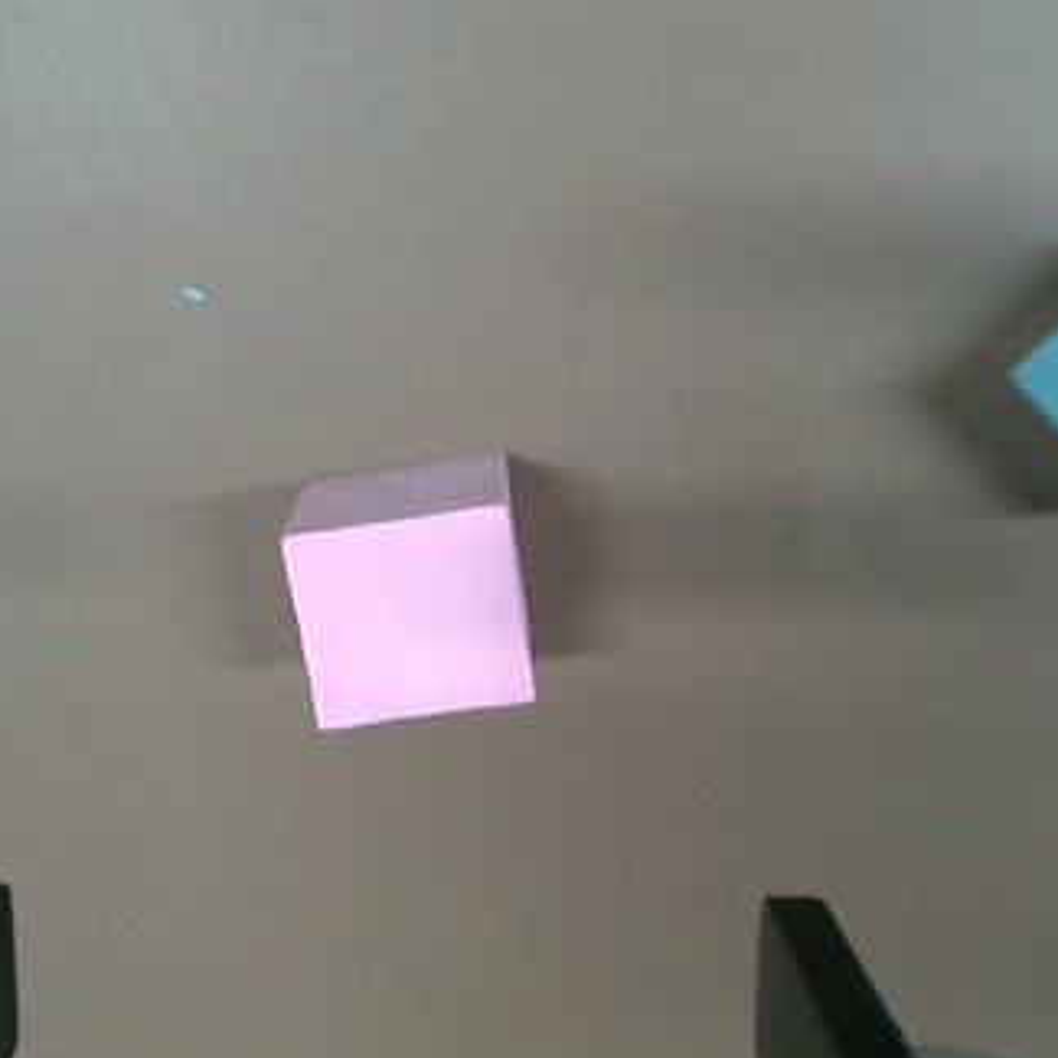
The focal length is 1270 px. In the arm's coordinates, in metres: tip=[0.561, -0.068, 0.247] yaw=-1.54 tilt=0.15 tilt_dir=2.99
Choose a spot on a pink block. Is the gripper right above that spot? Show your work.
Pink block: pixel (403, 563)
Where the gripper would land: (448, 548)
Error right in the image ≈ -0.012 m
Error up in the image ≈ -0.004 m
Image right, in the arm's axes = (cos(yaw), sin(yaw)) = (cos(-1.54), sin(-1.54)) = (0.031, -1.000)
Image up, in the arm's axes = (-sin(yaw), cos(yaw)) = (1.000, 0.031)
Move = error right × image right + error up × image up = -0.012 × (0.031, -1.000) + (-0.004) × (1.000, 0.031) = (-0.004, 0.012) m
Goal = tip + move = (0.561, -0.068) + (-0.004, 0.012) = (0.557, -0.056) m
Distance to move = √((-0.004)² + 0.012²) = 0.013 m
Lined up (within 0.02 m)? 0.013 < 0.02, so yes
